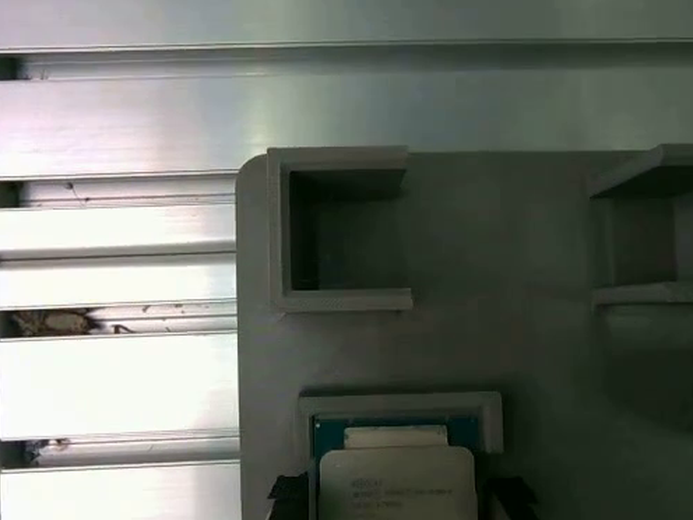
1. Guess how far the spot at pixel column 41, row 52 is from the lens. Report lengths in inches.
Approximately 7.0 in.
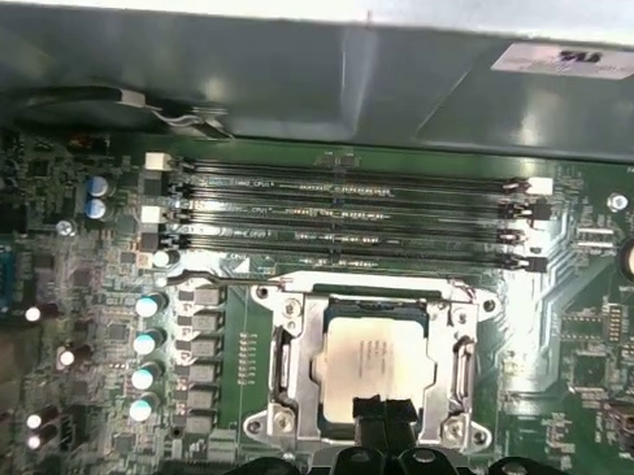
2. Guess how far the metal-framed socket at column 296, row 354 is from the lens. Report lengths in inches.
Approximately 8.3 in.
